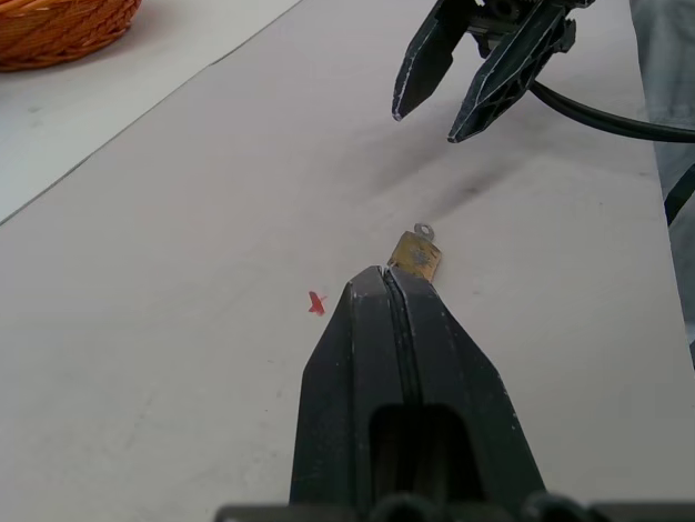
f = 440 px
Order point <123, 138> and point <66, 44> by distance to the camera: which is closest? point <123, 138>
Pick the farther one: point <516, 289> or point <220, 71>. point <220, 71>
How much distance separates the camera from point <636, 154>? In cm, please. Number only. 26.3
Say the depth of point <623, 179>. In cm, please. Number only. 24.9
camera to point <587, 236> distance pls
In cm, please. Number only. 22.0
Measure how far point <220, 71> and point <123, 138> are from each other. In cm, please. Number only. 11.6
